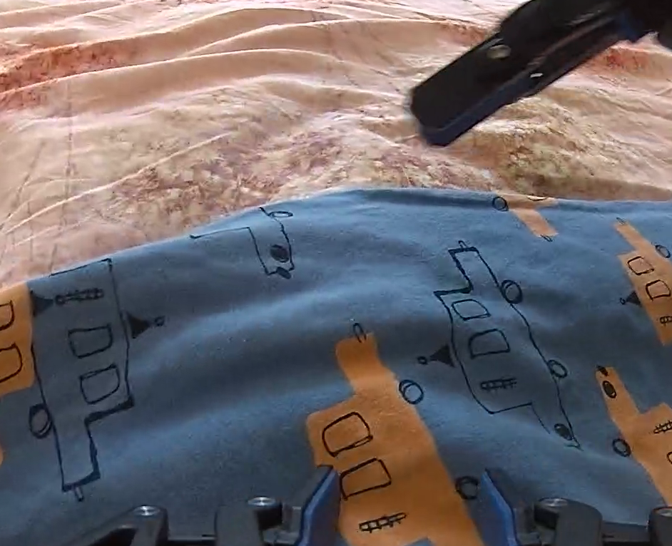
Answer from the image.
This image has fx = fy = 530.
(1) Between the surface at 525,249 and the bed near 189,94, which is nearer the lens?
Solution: The surface at 525,249
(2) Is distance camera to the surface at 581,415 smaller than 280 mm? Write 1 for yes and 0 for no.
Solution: 1
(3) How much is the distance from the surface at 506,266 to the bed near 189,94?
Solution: 224 mm
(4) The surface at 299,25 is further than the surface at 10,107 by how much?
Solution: 88 mm
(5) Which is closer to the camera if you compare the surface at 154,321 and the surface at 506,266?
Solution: The surface at 154,321
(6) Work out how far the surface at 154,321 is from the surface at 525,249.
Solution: 164 mm
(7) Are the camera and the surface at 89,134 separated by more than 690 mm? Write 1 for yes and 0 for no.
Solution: 0
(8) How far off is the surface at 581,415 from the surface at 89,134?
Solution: 297 mm
